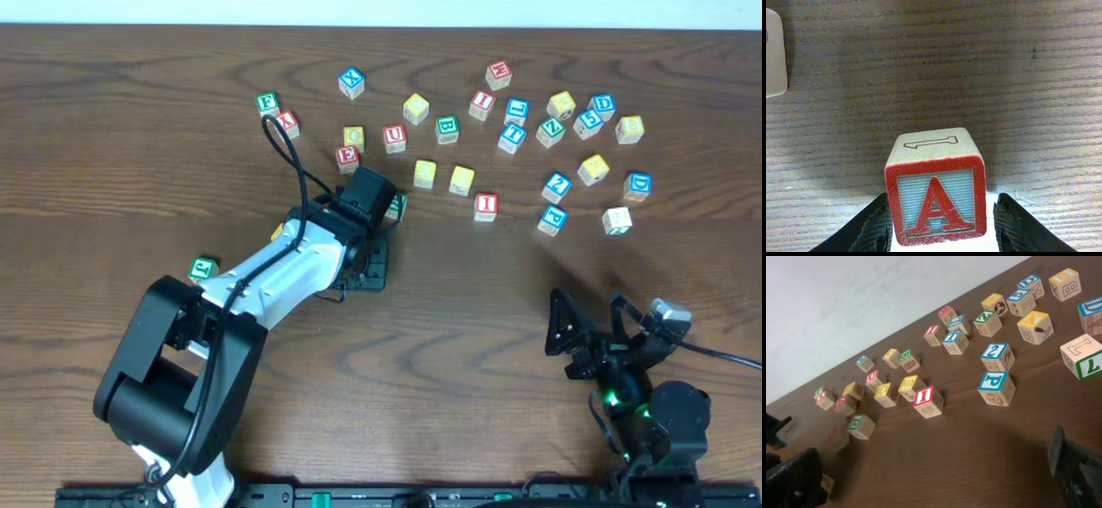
[request] The gripper tips — how far from the cube at (x=934, y=185)?
[A] 1 cm
[B] 3 cm
[reply] [B] 3 cm
